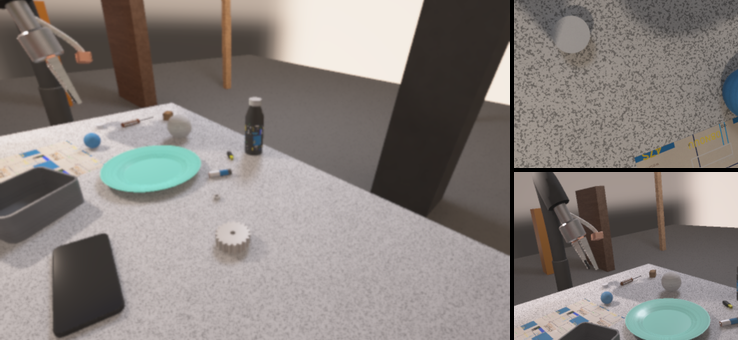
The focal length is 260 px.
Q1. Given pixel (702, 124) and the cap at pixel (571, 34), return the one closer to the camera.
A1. the cap at pixel (571, 34)

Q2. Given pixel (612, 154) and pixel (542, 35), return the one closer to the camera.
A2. pixel (542, 35)

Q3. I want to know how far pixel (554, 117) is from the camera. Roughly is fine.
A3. approximately 18 cm

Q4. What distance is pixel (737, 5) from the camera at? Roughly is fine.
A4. approximately 21 cm

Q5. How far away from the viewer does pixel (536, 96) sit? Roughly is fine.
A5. approximately 18 cm

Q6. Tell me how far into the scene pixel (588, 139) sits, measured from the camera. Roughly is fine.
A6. approximately 19 cm

